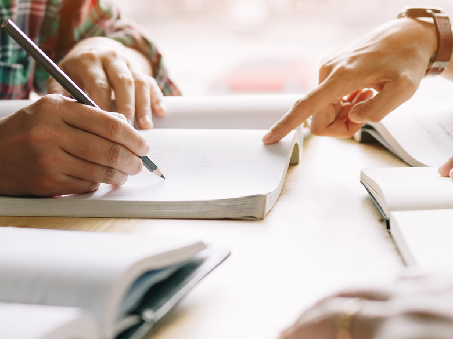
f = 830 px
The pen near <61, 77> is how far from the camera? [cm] Approximately 57 cm.
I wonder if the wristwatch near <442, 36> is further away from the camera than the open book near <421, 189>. Yes
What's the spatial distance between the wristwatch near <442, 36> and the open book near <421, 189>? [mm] Roughly 232 mm in a straight line.
